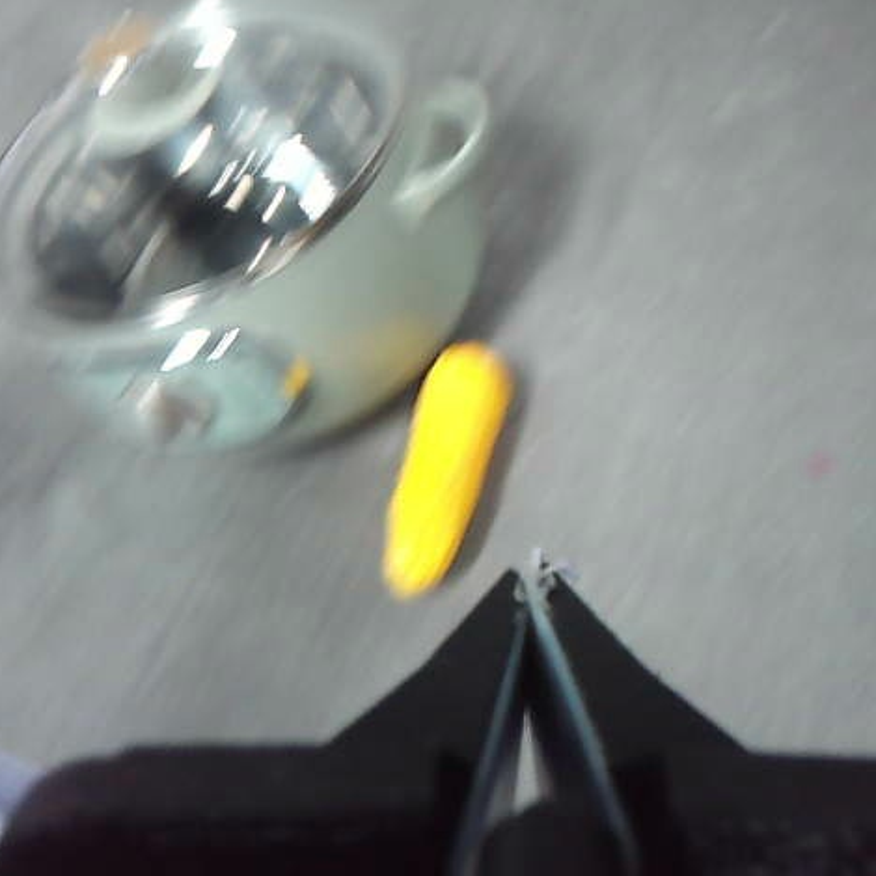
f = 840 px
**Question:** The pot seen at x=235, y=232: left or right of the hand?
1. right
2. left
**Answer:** 2.

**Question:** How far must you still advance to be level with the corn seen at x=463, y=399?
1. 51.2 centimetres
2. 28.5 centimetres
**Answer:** 2.

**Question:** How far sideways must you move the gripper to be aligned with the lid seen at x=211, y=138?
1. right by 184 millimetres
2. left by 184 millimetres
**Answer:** 2.

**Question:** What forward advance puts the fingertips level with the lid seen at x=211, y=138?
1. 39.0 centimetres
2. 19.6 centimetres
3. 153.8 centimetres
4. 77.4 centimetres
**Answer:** 1.

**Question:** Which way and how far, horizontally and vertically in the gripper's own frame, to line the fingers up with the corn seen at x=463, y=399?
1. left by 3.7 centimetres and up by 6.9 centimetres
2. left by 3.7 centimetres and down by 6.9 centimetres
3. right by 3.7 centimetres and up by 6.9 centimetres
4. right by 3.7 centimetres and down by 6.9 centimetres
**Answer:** 2.

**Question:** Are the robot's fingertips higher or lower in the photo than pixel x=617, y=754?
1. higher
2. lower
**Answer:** 1.

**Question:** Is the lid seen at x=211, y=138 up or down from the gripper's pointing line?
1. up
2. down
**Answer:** 1.

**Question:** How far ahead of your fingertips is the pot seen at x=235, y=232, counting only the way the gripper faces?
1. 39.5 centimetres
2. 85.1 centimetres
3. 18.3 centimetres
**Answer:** 1.

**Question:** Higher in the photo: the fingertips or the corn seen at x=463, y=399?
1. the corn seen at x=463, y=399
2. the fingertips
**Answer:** 1.

